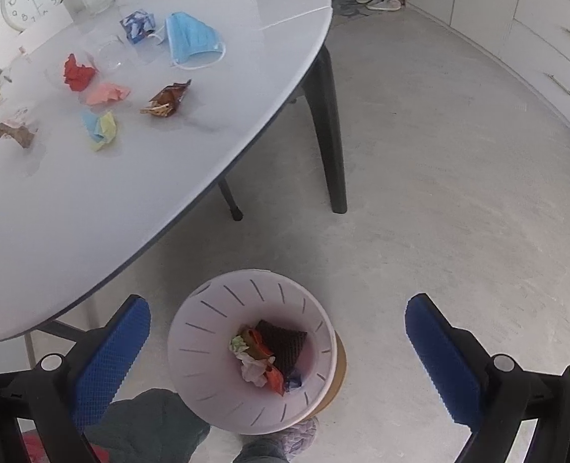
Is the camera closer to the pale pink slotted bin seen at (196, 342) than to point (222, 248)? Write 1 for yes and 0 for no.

1

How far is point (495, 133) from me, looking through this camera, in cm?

I'd say 110.8cm.

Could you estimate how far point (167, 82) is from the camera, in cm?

I'd say 35.3cm.

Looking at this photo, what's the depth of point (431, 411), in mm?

757mm from the camera.

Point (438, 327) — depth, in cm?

It's about 8.5cm away.

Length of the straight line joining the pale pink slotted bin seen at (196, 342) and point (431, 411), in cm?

74.4cm

